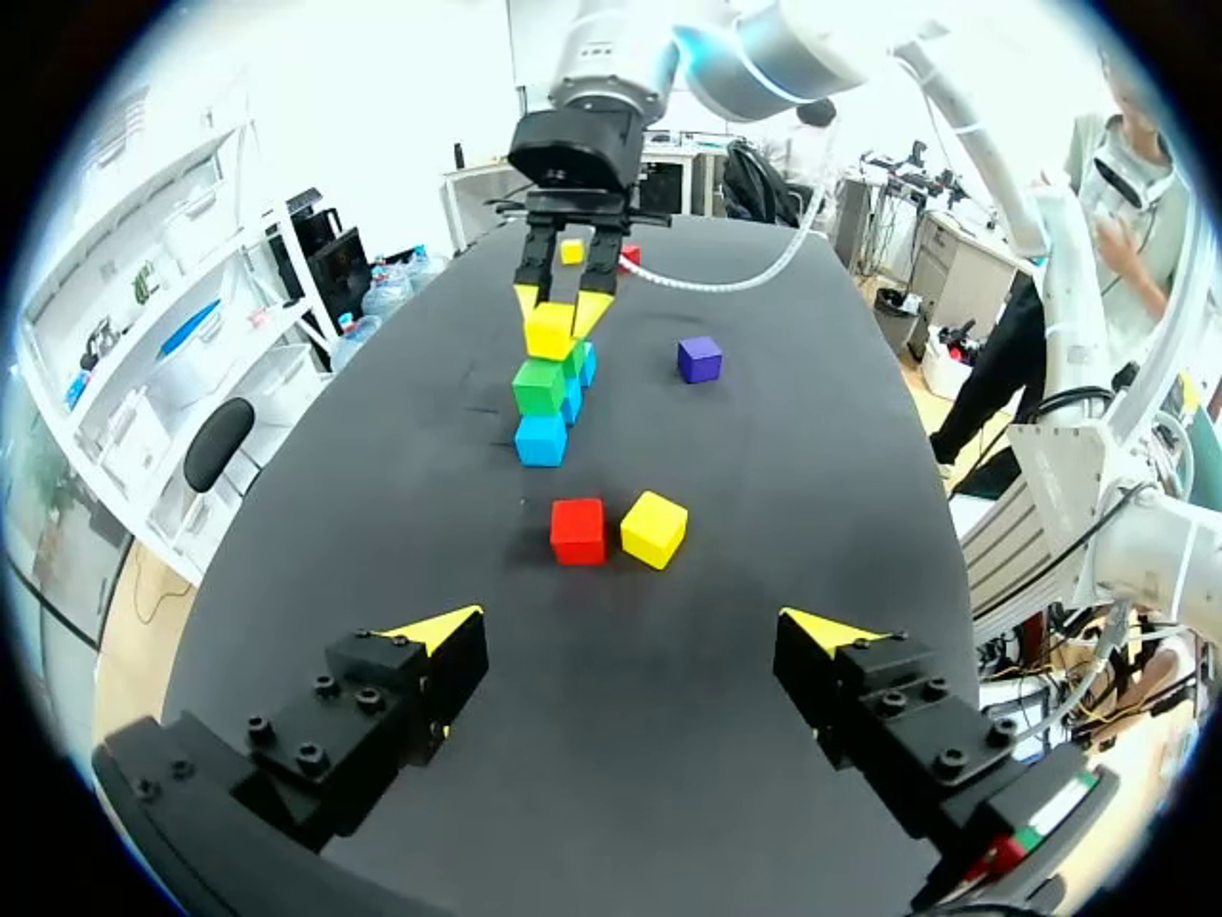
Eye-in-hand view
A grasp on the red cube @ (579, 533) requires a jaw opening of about 3 centimetres.
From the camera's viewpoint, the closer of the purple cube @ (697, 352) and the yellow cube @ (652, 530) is the yellow cube.
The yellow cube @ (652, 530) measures 3 centimetres across.
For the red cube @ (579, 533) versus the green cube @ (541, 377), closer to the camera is the red cube.
